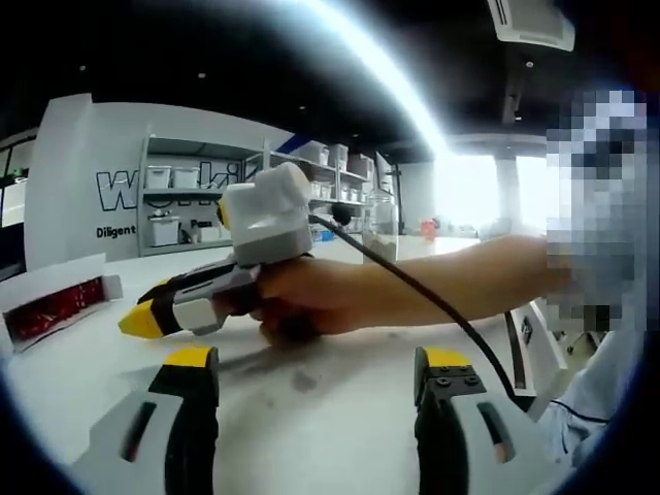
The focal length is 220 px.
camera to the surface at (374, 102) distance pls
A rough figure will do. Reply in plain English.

I'd estimate 316 cm.

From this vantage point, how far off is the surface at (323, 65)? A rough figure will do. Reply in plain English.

Its depth is about 216 cm.

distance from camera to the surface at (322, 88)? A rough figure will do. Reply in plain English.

Maybe 275 cm.

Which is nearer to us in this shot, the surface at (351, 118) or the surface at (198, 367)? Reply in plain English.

Pretty sure it's the surface at (198, 367).

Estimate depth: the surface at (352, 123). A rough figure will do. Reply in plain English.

Looks like 400 cm.

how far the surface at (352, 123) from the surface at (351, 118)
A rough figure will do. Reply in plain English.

It's about 22 cm.

